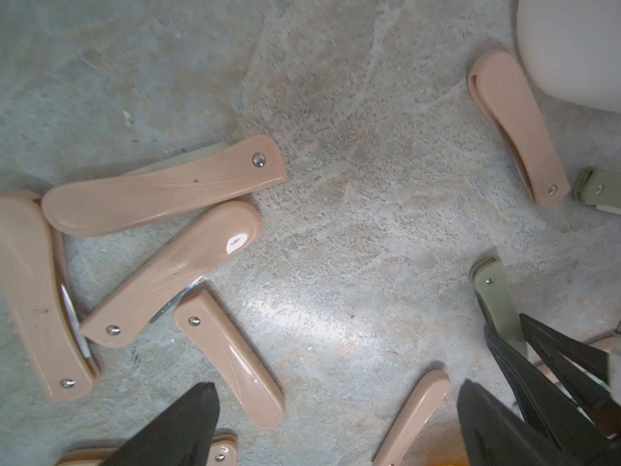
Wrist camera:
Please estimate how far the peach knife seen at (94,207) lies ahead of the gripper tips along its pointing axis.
1.5 inches.
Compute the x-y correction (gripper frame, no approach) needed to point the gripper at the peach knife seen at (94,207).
Left 3.9 inches, then up 2.1 inches.
